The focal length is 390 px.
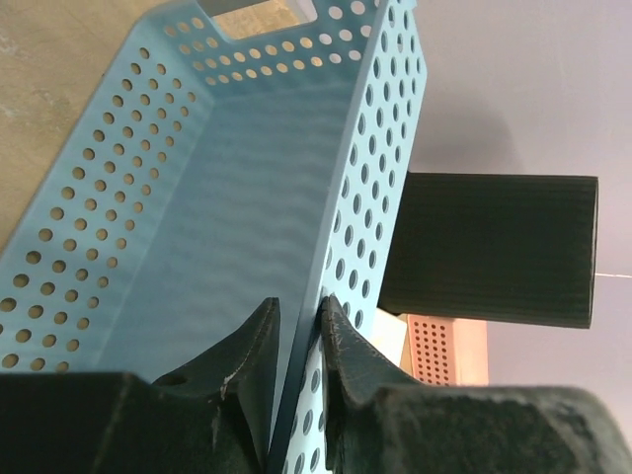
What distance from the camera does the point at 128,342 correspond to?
24.0 centimetres

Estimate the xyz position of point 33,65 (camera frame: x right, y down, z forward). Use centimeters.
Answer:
(-17.5, -10.6, 23.0)

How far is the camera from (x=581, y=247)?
39.8 centimetres

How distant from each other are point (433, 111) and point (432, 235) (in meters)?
0.19

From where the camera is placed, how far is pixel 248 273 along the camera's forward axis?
22.6 cm

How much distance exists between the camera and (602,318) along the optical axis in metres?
0.86

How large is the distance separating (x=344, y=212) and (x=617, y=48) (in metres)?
0.42

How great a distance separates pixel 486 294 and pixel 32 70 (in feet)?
1.55

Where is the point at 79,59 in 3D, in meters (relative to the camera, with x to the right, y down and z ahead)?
(-0.159, -0.119, 0.250)

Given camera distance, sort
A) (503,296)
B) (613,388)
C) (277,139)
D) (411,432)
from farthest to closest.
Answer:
1. (613,388)
2. (503,296)
3. (277,139)
4. (411,432)

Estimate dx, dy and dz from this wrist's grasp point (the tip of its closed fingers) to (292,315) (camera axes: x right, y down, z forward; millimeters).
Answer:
(-7, 14, 53)

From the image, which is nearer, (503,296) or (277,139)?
(277,139)

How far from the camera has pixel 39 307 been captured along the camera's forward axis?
226 millimetres

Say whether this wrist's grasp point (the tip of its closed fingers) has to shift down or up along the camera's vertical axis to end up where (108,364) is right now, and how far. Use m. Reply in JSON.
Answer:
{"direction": "down", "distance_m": 0.053}

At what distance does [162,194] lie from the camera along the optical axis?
0.28 metres

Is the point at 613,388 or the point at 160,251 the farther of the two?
the point at 613,388

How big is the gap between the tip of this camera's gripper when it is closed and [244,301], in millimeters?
80

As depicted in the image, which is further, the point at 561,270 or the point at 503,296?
the point at 503,296

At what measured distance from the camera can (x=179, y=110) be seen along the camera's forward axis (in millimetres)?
289

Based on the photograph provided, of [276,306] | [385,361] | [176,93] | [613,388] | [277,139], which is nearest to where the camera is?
[385,361]

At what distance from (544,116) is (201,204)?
0.46 m

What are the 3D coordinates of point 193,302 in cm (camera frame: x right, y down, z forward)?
(-7.8, 3.8, 23.3)

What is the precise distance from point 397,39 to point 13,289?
9.70 inches

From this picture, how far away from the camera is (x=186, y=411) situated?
0.04 meters

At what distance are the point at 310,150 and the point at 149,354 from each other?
6.24 inches

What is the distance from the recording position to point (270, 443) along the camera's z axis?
0.11m

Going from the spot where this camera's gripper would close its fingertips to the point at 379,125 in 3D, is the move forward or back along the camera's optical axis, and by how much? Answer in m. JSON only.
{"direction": "forward", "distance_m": 0.026}
